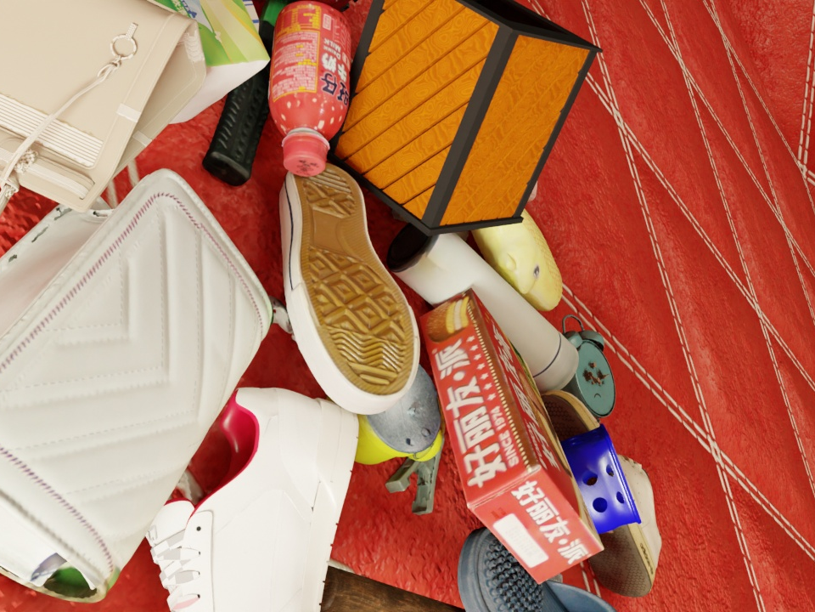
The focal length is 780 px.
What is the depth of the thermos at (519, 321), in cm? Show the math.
Edge pixels: (399, 232), (571, 378)
Physical size across the view ≈ 22.1 cm
Size in pixels = sqrt((571 - 399)^2 + (378 - 232)^2) = 226 px
Depth = focal length * physical size / size in pixels = 780 * 22.1 / 226 = 76.3 cm
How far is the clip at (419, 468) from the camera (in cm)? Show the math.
Edge pixels: (440, 432), (426, 514)
Physical size across the view ≈ 7.0 cm
Size in pixels = sqrt((440 - 426)^2 + (514 - 432)^2) = 83 px
Depth = focal length * physical size / size in pixels = 780 * 7.0 / 83 = 65.8 cm
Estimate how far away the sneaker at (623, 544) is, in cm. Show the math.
Edge pixels: (572, 394), (630, 597)
Physical size across the view ≈ 22.3 cm
Size in pixels = sqrt((630 - 572)^2 + (597 - 394)^2) = 211 px
Depth = focal length * physical size / size in pixels = 780 * 22.3 / 211 = 82.4 cm
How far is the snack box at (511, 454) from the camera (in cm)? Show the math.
Edge pixels: (442, 301), (554, 574)
Physical size across the view ≈ 24.1 cm
Size in pixels = sqrt((554 - 442)^2 + (574 - 301)^2) = 295 px
Depth = focal length * physical size / size in pixels = 780 * 24.1 / 295 = 63.7 cm
